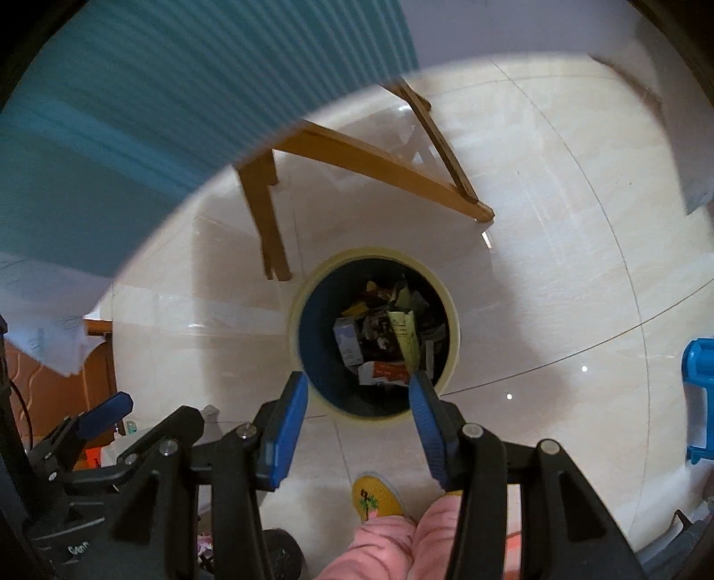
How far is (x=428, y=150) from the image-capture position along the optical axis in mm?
582

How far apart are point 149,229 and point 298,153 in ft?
0.614

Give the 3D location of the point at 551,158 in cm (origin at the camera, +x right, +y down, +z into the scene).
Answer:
(46.9, -36.1, 46.3)

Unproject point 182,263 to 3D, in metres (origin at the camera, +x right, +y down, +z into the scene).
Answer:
(-0.689, -0.174, 0.902)

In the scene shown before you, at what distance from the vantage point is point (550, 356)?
0.443m

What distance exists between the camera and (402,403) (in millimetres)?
397

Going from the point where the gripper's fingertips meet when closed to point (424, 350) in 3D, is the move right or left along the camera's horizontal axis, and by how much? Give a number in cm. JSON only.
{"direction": "right", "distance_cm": 9.7}

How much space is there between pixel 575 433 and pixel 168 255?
1.487 metres

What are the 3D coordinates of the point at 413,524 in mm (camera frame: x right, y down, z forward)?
(115, 455, 428)

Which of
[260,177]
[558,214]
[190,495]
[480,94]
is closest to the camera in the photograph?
[190,495]

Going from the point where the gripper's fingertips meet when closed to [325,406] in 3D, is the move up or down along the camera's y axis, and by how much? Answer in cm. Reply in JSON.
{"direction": "down", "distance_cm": 10.0}

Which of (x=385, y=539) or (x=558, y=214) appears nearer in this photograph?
(x=385, y=539)

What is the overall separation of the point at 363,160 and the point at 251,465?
30.6cm

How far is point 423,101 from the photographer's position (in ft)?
1.834

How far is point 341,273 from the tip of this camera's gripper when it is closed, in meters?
0.281

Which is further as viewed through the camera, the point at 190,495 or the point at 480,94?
the point at 480,94

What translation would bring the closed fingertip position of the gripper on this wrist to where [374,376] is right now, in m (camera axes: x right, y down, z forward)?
(0.027, 0.078, 0.315)

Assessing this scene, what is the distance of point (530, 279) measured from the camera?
0.474 m

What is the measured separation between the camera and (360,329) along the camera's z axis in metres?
0.494

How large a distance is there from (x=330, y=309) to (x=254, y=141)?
0.374 meters

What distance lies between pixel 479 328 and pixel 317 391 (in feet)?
1.106

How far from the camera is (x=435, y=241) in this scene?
55.6 centimetres

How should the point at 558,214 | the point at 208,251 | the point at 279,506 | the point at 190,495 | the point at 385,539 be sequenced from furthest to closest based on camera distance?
the point at 208,251, the point at 279,506, the point at 558,214, the point at 385,539, the point at 190,495

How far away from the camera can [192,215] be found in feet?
3.012

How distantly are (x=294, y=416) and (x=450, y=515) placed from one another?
47.8cm

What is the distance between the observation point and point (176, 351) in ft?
2.838

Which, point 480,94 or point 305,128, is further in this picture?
point 480,94
